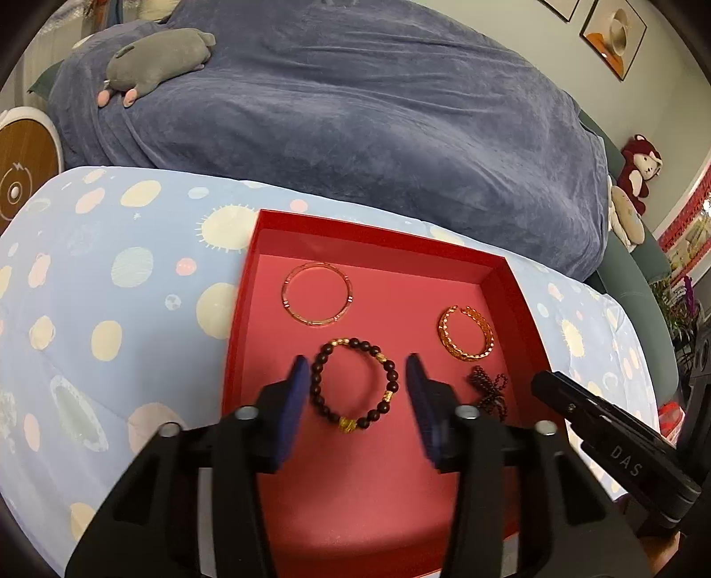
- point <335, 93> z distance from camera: 69 centimeters
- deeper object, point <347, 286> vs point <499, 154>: point <499, 154>
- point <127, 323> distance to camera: 15 centimeters
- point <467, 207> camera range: 72 centimeters
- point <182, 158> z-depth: 56 centimeters
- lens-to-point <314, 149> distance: 60 centimeters
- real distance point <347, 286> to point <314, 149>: 51 centimeters
